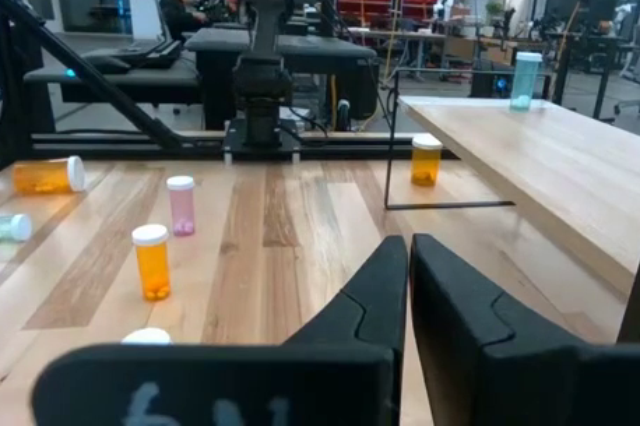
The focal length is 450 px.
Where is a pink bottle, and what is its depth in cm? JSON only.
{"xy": [182, 183], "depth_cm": 47.1}
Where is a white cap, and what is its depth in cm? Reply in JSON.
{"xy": [151, 235], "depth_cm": 36.6}
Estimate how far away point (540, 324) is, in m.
0.064
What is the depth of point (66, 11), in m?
3.671
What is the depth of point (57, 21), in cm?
368.4
